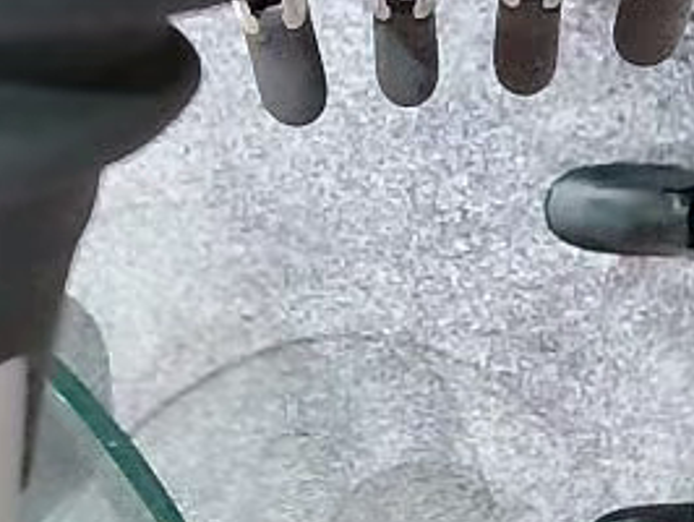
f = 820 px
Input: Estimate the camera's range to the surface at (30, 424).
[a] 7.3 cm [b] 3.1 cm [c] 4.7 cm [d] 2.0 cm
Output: [a] 7.3 cm
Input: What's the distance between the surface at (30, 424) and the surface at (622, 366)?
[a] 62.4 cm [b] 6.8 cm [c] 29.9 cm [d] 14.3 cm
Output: [a] 62.4 cm
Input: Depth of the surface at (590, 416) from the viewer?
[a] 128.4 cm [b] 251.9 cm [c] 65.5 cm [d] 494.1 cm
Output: [c] 65.5 cm
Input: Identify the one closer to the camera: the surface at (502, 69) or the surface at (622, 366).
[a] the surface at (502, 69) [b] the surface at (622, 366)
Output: [a] the surface at (502, 69)
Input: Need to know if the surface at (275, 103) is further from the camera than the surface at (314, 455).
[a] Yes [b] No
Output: [b] No
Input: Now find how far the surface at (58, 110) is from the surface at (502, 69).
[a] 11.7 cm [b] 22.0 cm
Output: [a] 11.7 cm
